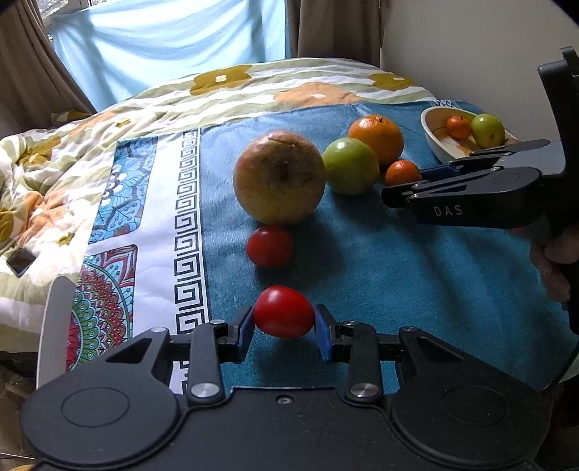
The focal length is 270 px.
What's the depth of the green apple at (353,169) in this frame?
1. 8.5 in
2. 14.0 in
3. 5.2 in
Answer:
1.
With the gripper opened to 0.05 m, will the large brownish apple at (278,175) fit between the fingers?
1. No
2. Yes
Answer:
1.
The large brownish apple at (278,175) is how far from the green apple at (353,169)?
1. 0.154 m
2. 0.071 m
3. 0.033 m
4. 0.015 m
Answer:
2.
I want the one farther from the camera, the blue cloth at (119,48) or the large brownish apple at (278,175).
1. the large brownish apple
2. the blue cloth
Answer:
2.
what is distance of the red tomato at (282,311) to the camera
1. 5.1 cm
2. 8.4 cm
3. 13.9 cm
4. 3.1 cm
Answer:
3.
